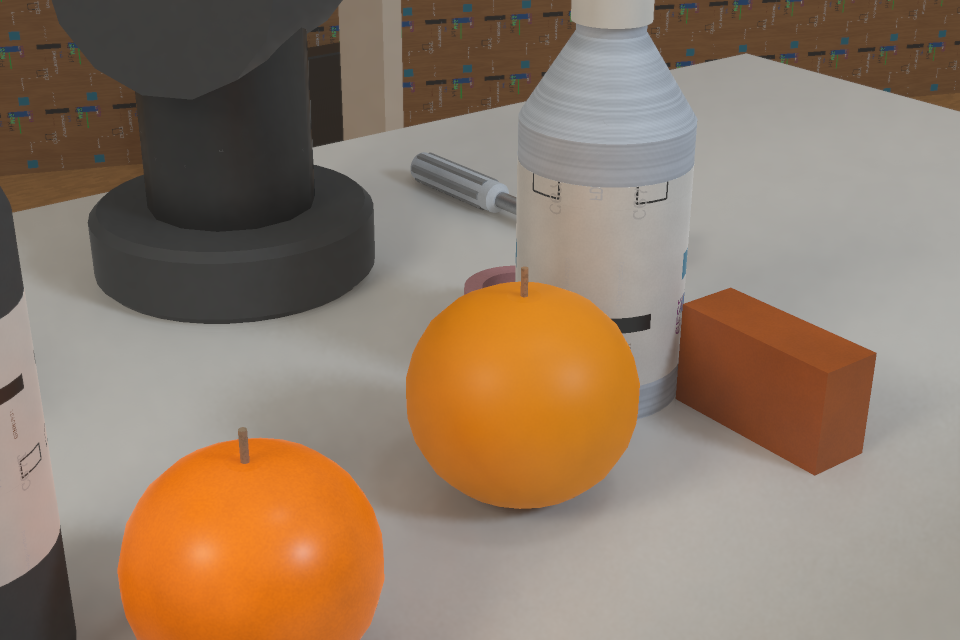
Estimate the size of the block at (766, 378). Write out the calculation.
Physical size ≈ 7.8 cm
Opposite edges: (680, 340), (866, 423)
Apparent size = √((866 − 680)² + (423 − 340)²) = 204 px
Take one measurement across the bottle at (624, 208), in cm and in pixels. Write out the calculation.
Physical size ≈ 6.5 cm
Opposite edges: (517, 206), (690, 210)
Apparent size = √((690 − 517)² + (210 − 206)²) = 173 px
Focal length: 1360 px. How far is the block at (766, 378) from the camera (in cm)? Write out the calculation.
Distance = focal length × physical size / apparent size = 1360 × 7.8 / 204 = 52.0 cm
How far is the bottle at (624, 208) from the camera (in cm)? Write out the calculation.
Distance = focal length × physical size / apparent size = 1360 × 6.5 / 173 = 51.1 cm
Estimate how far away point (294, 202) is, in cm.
63.0
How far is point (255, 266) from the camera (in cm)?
59.7
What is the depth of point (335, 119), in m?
3.180
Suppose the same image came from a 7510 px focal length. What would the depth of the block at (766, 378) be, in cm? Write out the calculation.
Distance = focal length × physical size / apparent size = 7510 × 7.8 / 204 = 287.1 cm
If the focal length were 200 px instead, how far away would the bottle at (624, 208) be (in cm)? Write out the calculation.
Distance = focal length × physical size / apparent size = 200 × 6.5 / 173 = 7.5 cm
